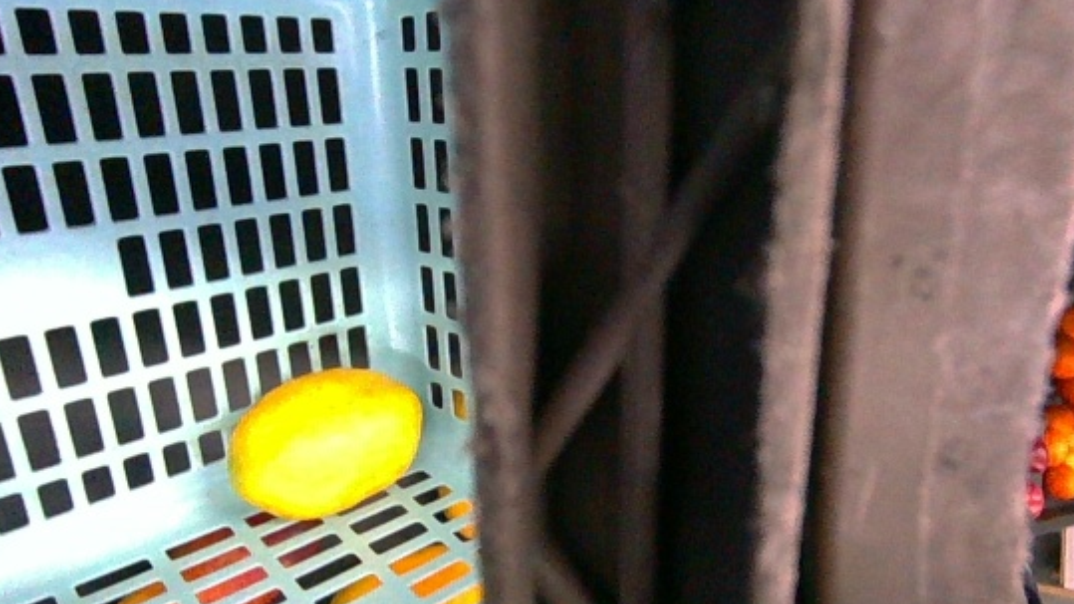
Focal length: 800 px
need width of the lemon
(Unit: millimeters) 79
